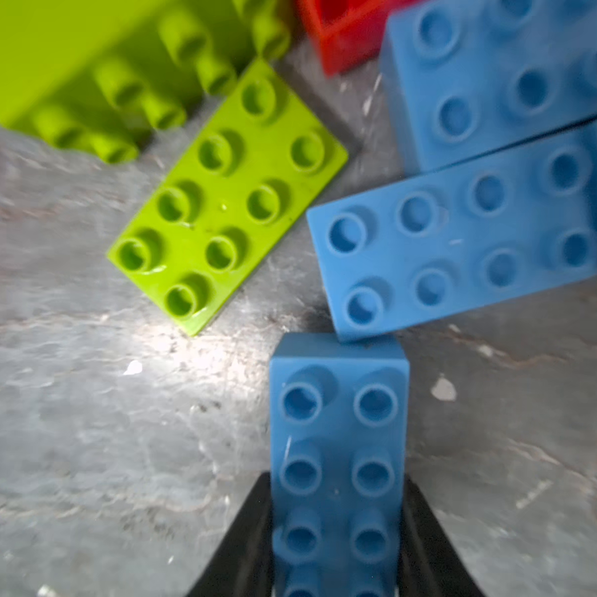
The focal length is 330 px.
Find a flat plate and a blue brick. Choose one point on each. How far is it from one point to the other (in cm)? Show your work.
Flat plate: pixel (230, 197), depth ≈ 8.6 cm
Blue brick: pixel (340, 413), depth ≈ 7.5 cm
Difference in the image plane ≈ 5.6 cm
Depth difference = 8.6 − 7.5 = 1.1 cm
Distance = √(difference in the image plane² + depth difference²) = √(5.6² + 1.1²) = 5.7 cm
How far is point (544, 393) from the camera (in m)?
0.103
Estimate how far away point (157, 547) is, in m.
0.116
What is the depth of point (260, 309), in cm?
10.1
